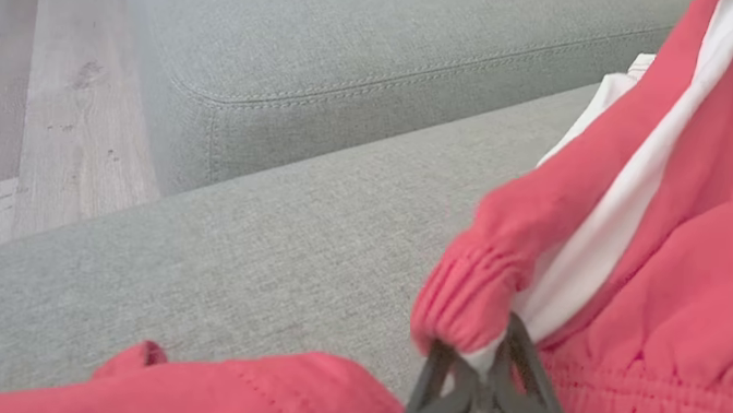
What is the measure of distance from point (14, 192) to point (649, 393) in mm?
1061

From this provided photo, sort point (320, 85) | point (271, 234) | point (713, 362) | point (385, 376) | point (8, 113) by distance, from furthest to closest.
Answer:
point (8, 113)
point (320, 85)
point (271, 234)
point (385, 376)
point (713, 362)

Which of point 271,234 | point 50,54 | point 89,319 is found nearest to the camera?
point 89,319

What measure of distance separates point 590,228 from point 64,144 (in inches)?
43.77

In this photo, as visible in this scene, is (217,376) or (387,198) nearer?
(217,376)

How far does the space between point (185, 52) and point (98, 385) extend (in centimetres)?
39.9

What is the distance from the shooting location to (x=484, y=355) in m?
0.092

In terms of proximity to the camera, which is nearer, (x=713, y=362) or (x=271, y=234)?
(x=713, y=362)

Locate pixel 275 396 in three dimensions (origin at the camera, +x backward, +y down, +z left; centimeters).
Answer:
(-10.1, 3.5, 1.7)

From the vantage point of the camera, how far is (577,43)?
474 millimetres

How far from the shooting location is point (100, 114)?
1.156 m

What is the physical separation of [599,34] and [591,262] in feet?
1.385

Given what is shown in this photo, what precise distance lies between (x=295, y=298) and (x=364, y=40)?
1.012 feet

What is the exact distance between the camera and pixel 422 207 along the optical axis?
8.52 inches

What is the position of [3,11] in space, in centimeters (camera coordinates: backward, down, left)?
(-168.1, -50.6, 94.5)

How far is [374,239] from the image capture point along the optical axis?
7.99 inches

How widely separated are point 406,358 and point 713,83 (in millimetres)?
141

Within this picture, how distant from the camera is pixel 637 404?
96mm

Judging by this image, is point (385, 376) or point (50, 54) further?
point (50, 54)

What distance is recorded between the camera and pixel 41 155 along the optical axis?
1.054 meters

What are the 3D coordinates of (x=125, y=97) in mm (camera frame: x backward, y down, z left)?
(-1199, -206, 461)

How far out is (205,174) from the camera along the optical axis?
1.435ft

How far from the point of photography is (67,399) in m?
0.111
